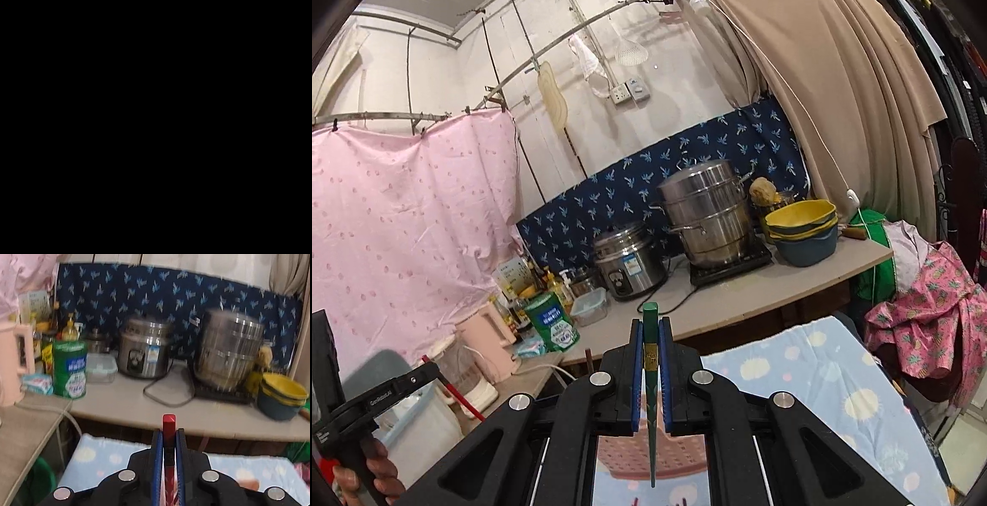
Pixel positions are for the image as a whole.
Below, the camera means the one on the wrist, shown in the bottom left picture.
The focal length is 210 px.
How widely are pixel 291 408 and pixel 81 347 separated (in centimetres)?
83.1

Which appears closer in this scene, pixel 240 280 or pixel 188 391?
pixel 188 391

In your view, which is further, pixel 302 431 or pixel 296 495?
pixel 302 431

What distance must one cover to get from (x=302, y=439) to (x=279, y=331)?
2.041ft

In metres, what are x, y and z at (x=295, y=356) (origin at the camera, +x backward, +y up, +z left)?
(-1.019, 0.139, -0.803)

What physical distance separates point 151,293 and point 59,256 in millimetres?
566

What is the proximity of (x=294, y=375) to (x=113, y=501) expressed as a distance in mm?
1307

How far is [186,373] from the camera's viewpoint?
111.8 centimetres

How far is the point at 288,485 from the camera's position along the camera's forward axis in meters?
0.484

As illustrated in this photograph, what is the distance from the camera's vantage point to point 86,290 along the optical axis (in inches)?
42.06

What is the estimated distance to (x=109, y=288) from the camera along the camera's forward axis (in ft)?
3.468

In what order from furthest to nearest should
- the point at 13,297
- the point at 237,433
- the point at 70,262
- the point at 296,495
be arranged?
the point at 70,262, the point at 13,297, the point at 237,433, the point at 296,495

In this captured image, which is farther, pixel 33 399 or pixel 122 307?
pixel 122 307

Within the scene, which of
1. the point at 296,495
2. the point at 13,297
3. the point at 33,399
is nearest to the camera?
the point at 296,495

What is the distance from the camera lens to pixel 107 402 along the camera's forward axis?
0.740m

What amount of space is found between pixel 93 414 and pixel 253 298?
1.005 meters

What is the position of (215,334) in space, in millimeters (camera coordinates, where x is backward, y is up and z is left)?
(-797, 179, -235)

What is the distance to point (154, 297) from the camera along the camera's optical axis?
1.062 m

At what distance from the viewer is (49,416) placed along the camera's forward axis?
1.834 feet

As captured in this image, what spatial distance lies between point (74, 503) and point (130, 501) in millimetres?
21

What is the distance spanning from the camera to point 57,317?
0.979m

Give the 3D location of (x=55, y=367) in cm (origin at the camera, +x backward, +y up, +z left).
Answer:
(-65.7, 4.1, 33.5)

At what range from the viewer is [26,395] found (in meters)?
0.624
